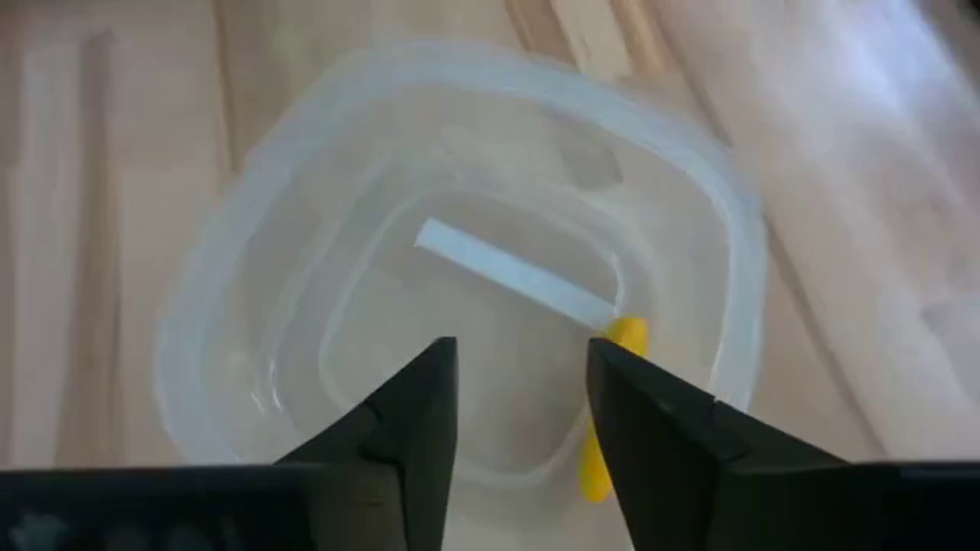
Is the tupperware less than 20 centimeters away from the gripper tips or not? yes
